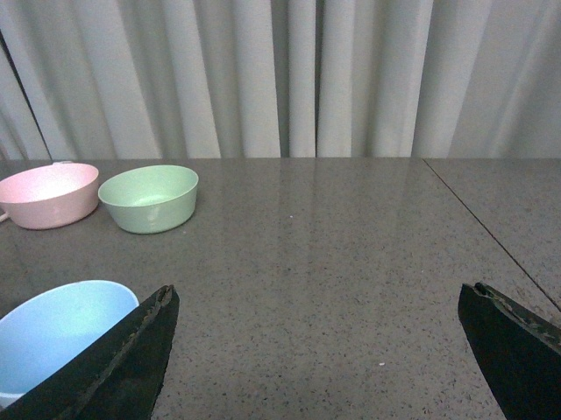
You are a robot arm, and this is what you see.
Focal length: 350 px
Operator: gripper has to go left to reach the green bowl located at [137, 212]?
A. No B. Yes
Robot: B.
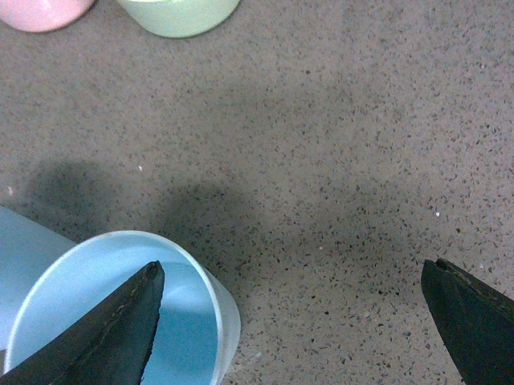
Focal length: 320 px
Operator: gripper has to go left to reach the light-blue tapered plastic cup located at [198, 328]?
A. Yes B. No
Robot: A.
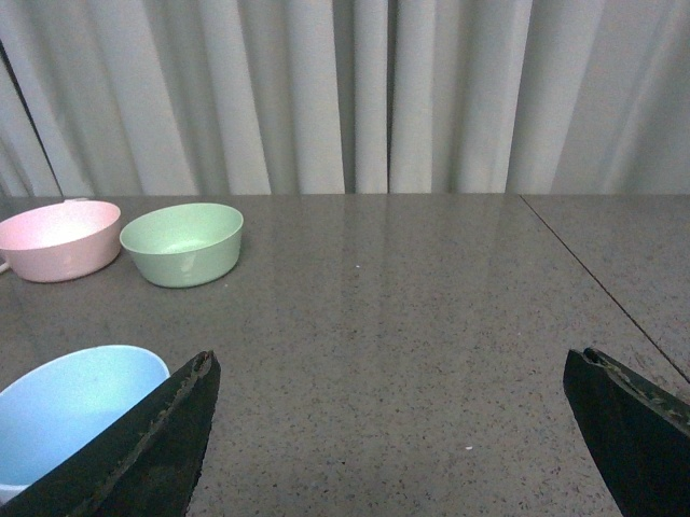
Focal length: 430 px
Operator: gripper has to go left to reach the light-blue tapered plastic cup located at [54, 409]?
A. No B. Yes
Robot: B.
